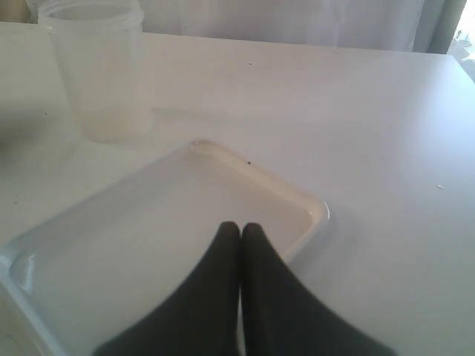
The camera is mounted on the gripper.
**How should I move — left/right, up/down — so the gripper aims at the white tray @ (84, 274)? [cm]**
11.7 centimeters left, 10.8 centimeters down

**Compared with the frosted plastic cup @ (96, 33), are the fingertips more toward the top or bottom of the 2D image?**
bottom

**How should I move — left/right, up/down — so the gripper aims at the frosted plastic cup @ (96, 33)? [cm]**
12.7 centimeters left, 6.6 centimeters up

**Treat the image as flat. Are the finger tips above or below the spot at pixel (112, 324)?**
above

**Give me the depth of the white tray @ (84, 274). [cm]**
28.5 centimeters

